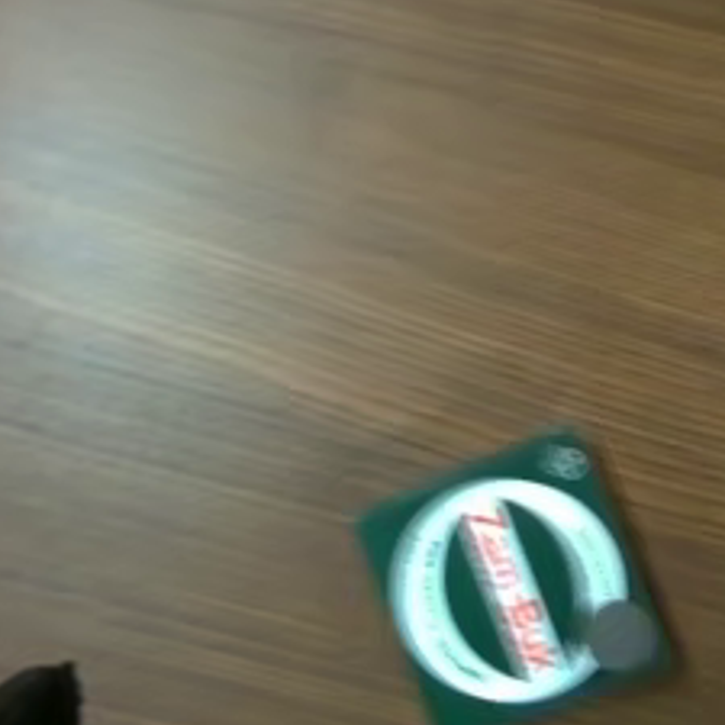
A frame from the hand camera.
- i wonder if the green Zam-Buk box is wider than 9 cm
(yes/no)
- no
